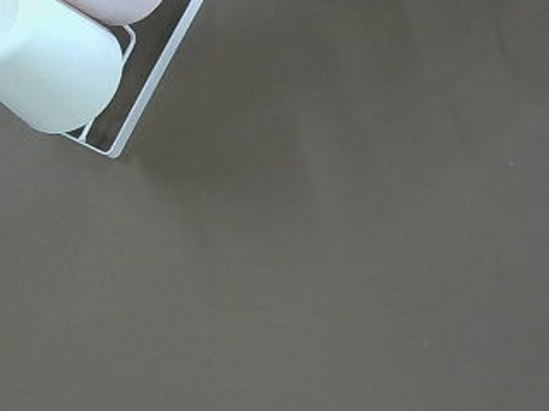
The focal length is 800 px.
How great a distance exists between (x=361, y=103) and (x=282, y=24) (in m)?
0.08

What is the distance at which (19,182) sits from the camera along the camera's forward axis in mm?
586

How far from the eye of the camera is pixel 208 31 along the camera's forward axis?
570mm

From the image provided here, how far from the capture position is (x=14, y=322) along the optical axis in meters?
0.57

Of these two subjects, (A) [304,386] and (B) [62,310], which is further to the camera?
(B) [62,310]

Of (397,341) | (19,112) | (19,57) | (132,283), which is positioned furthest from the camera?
(132,283)

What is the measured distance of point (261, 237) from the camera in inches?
21.16

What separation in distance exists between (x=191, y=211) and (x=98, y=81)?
12.1 centimetres

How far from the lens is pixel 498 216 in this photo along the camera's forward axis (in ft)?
1.65

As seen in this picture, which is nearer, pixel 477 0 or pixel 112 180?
pixel 477 0

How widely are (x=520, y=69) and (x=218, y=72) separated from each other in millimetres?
207

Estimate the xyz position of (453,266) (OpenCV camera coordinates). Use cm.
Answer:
(11.3, 3.8, 50.5)

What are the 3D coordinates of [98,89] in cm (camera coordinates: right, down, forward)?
(-10.5, -6.9, 47.6)

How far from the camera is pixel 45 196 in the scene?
57.9 centimetres

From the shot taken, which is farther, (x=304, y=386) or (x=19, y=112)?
(x=304, y=386)

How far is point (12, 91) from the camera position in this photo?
0.45m

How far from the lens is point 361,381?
1.668 ft

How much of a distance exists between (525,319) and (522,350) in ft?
0.06

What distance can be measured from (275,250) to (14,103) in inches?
7.44

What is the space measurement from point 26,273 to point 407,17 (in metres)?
0.32

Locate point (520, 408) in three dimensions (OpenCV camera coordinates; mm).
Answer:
(147, 121, 484)

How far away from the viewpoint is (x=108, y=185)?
56.9 centimetres

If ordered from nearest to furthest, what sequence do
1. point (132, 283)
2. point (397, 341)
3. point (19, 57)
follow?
point (19, 57)
point (397, 341)
point (132, 283)
